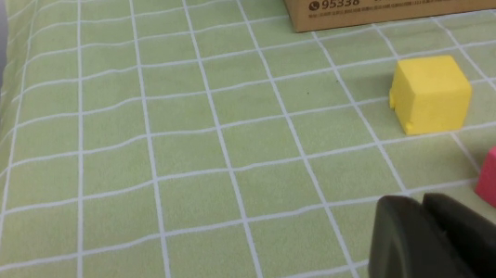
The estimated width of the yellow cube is 52 mm.
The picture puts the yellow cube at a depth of 338 mm.
